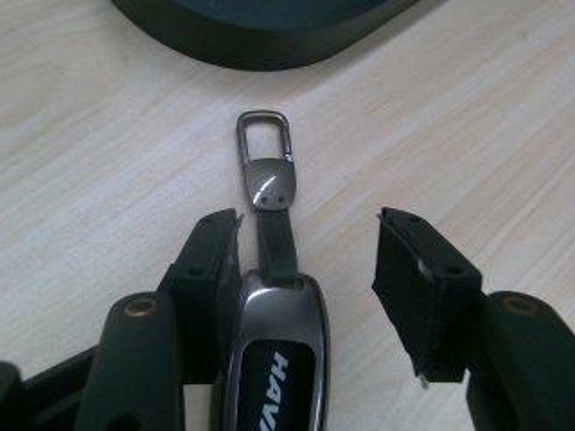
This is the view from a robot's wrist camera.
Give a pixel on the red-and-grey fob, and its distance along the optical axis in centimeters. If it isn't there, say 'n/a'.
n/a
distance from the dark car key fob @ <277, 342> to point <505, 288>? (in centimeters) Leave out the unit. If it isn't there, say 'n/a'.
11.4
